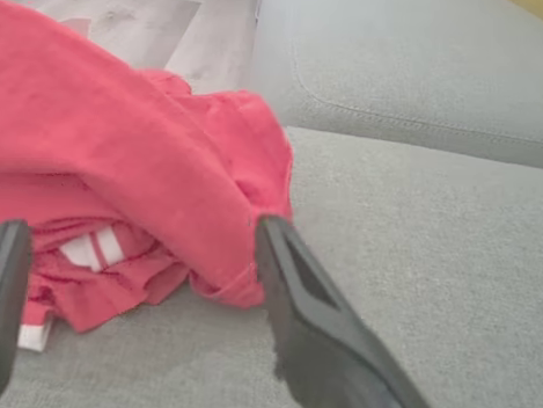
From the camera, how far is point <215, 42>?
1990 mm.
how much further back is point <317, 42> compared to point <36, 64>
611 mm.
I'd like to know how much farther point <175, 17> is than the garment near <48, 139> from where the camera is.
1936 mm.
